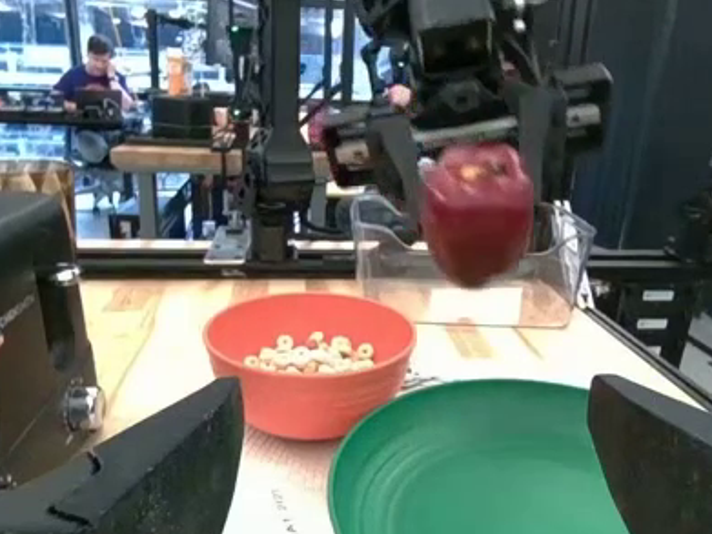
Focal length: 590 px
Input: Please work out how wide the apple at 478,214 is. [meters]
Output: 0.053 m
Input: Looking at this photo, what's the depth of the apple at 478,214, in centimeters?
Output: 27.7 cm
